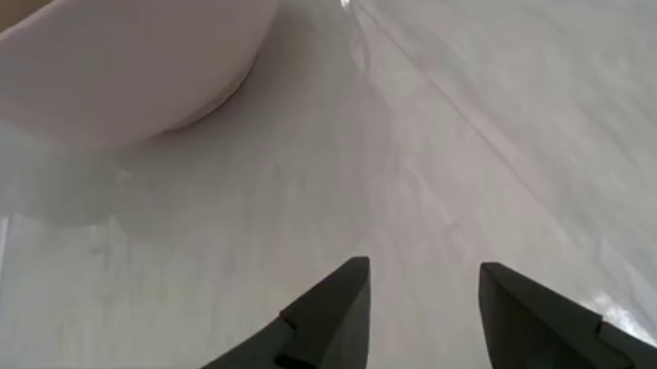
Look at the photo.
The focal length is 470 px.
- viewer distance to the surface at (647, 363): 5.5 cm
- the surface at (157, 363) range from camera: 18.8 cm
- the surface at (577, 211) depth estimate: 14.4 cm
